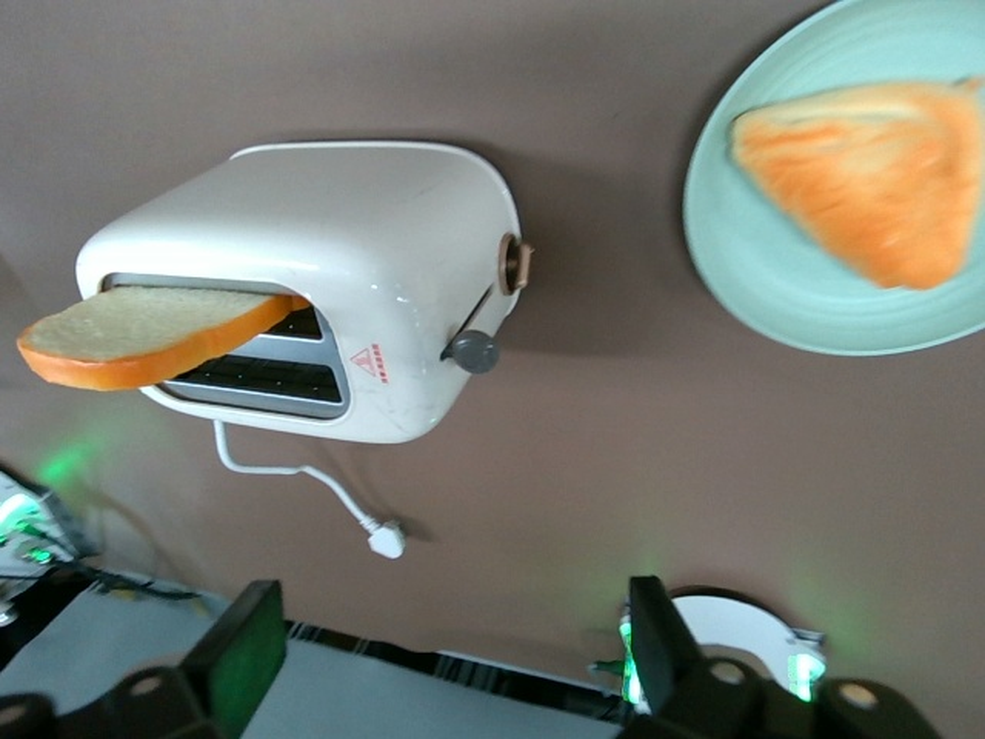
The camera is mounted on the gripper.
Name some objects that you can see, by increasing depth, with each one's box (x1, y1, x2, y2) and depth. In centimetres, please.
bread slice: [17, 286, 303, 391], 26.3 cm
white toaster: [77, 142, 531, 442], 28.1 cm
bread slice: [731, 79, 985, 289], 28.4 cm
light blue plate: [683, 0, 985, 356], 36.3 cm

